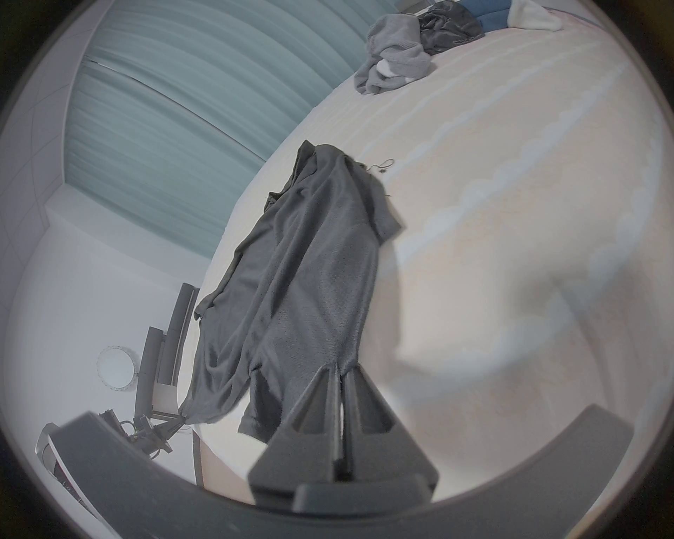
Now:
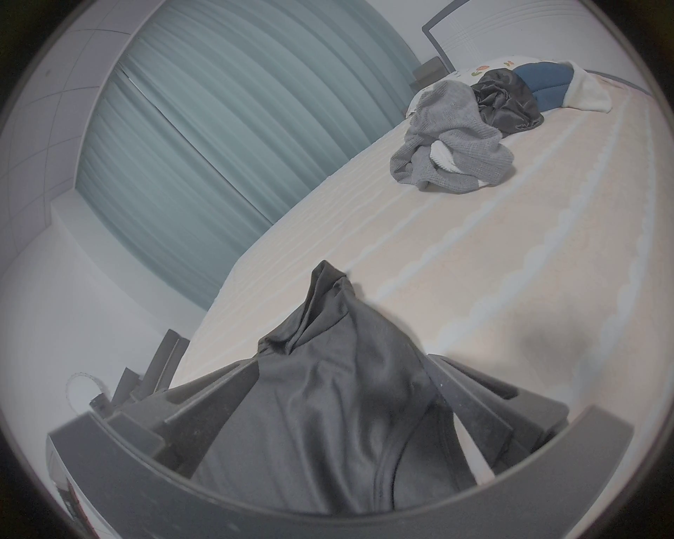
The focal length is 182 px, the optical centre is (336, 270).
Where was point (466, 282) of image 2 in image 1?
[380, 125]
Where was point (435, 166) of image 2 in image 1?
[379, 75]
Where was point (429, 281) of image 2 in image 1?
[362, 132]
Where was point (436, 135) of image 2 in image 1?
[380, 54]
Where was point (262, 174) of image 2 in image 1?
[250, 116]
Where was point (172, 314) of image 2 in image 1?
[184, 268]
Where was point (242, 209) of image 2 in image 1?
[235, 153]
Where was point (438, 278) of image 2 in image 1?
[367, 129]
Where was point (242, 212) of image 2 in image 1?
[235, 156]
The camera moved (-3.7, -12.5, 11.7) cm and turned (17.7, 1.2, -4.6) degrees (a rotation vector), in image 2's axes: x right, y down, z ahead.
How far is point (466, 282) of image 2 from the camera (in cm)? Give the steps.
In image 1: (380, 125)
Lens distortion: too large to triangulate
Depth ≈ 12.5 cm
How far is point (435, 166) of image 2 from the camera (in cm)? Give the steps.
In image 1: (379, 75)
Lens distortion: too large to triangulate
Depth ≈ 22.0 cm
